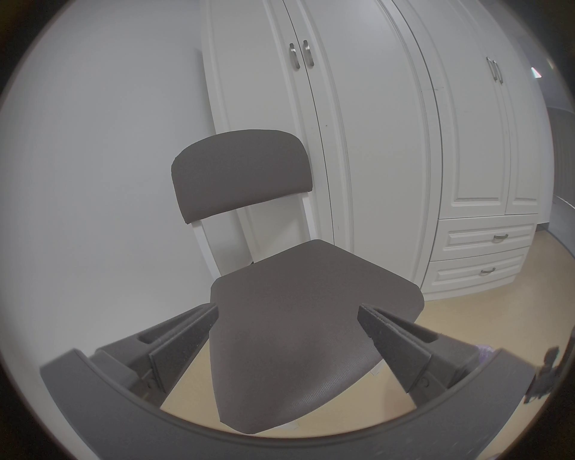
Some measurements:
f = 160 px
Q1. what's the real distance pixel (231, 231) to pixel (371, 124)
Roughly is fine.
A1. 88 centimeters

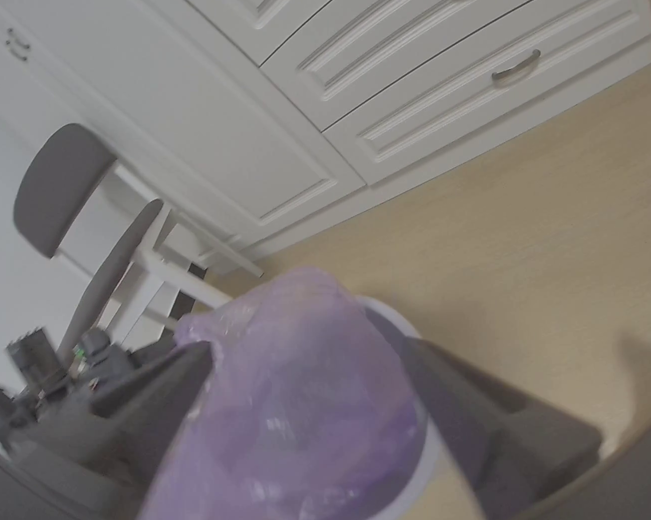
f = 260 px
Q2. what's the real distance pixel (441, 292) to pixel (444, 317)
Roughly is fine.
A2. 5 centimeters

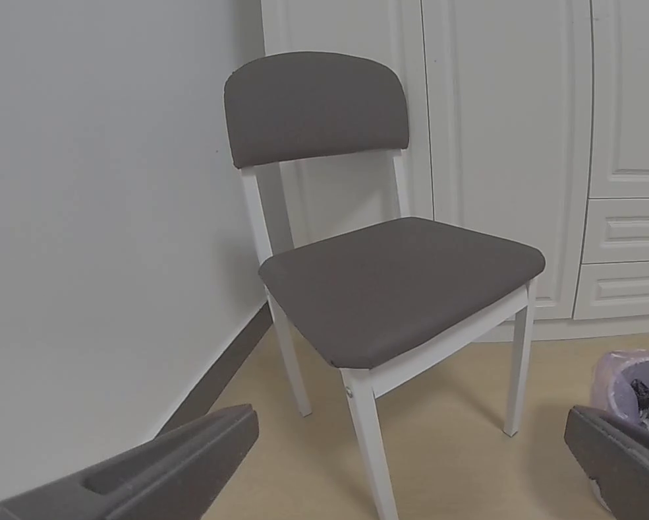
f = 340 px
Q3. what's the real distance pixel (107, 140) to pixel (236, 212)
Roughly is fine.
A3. 49 centimeters

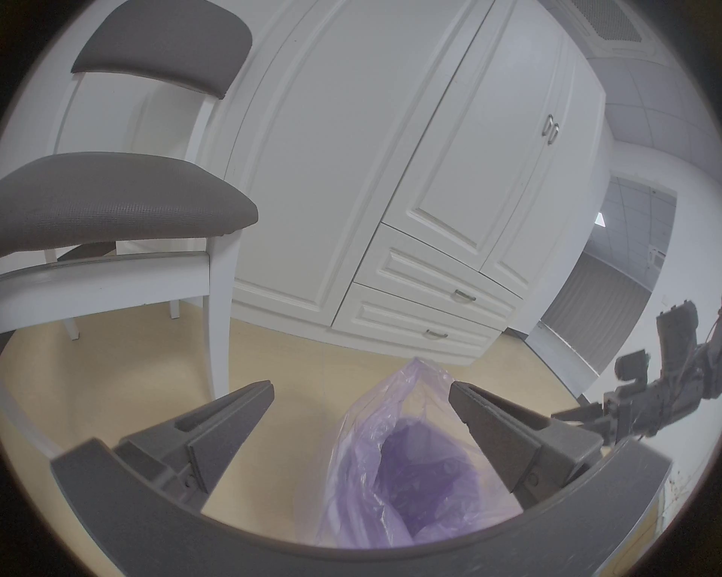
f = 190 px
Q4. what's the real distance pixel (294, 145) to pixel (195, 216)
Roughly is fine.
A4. 38 centimeters

